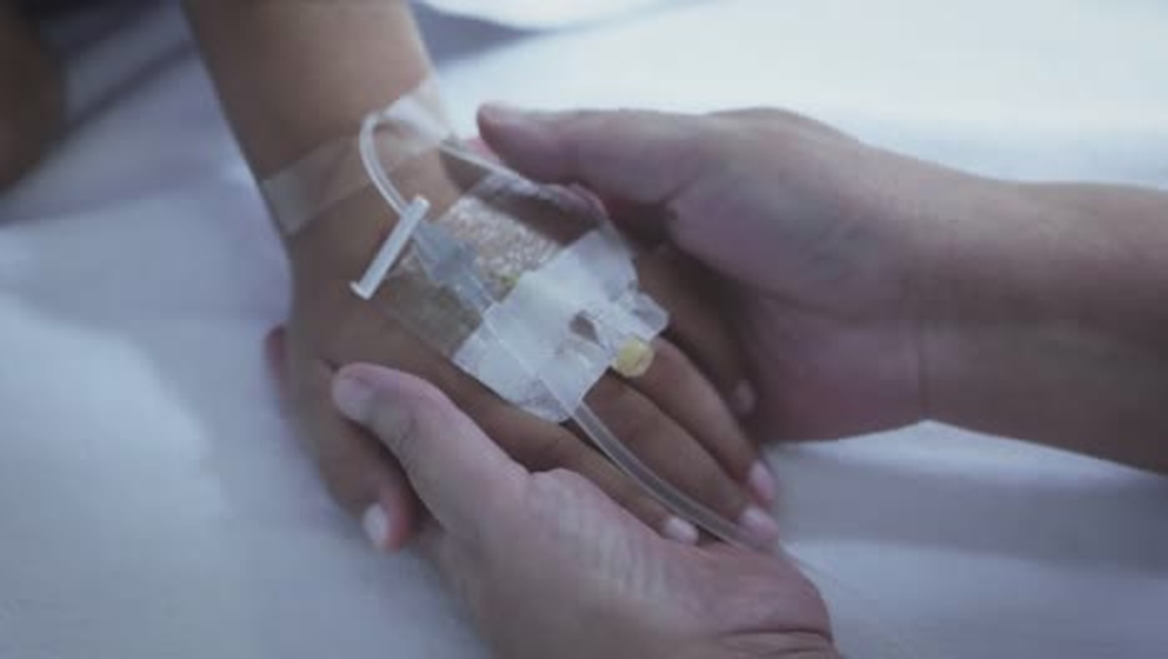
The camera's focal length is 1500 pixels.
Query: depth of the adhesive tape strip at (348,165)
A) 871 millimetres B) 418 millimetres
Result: B)
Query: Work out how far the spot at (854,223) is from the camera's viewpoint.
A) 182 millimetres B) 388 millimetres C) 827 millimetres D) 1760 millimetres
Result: B)
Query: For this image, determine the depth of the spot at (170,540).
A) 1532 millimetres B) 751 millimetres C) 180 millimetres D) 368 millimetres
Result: D)
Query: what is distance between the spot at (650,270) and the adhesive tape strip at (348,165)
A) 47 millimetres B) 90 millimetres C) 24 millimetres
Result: B)
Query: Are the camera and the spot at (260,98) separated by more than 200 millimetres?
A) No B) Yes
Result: B)
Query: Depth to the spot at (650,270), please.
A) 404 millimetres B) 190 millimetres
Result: A)
